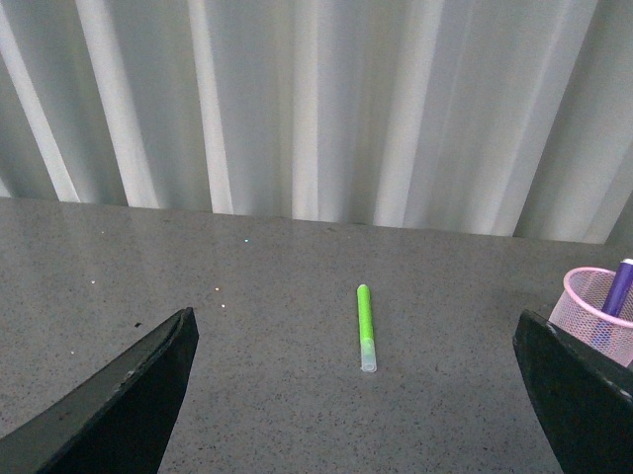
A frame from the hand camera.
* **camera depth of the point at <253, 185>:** 690 mm
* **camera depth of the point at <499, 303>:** 524 mm
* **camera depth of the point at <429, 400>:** 387 mm
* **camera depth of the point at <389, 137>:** 610 mm
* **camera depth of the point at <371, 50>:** 566 mm
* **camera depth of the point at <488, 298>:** 531 mm
